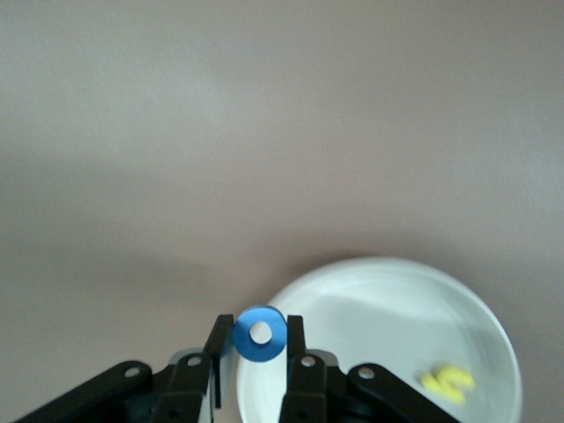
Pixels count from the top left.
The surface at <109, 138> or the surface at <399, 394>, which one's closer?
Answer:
The surface at <399, 394>
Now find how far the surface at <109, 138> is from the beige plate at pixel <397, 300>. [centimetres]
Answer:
24.9 cm
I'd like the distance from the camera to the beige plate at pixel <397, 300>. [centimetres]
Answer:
25.3 cm
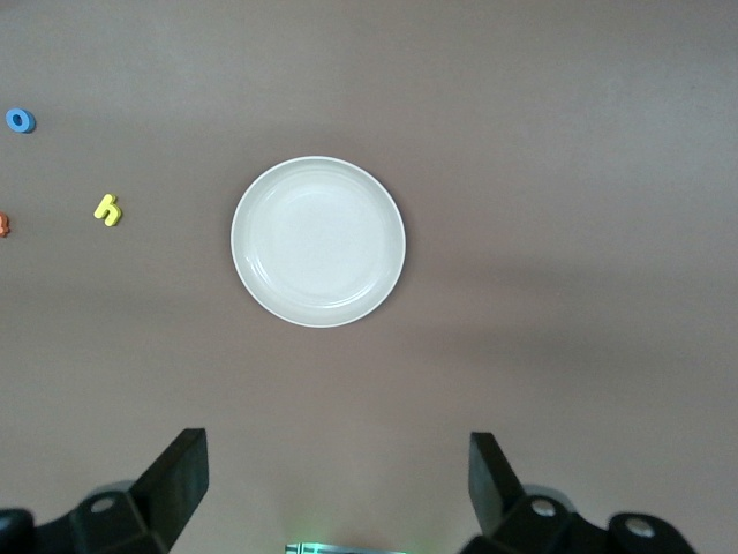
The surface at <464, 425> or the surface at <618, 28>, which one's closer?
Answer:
The surface at <618, 28>
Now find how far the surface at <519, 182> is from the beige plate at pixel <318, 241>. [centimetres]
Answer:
24.2 cm
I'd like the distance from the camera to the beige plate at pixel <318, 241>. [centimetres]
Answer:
52.9 cm
